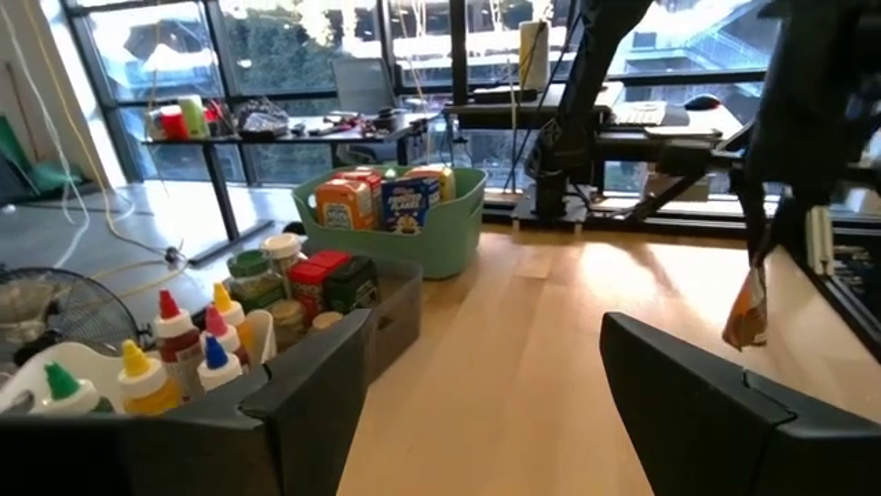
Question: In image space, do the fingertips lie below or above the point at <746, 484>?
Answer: Above

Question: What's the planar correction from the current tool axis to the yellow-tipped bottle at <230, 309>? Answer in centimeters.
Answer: Left 20.3cm, down 12.8cm

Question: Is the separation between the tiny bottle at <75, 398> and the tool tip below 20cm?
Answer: No

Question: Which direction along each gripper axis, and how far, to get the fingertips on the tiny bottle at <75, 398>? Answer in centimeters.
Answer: Left 25.9cm, down 13.8cm, forward 14.8cm

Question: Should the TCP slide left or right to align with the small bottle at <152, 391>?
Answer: Left

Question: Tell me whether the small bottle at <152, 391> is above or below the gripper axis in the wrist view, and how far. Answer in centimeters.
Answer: Down 14.8cm

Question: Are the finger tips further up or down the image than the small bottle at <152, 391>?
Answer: Up

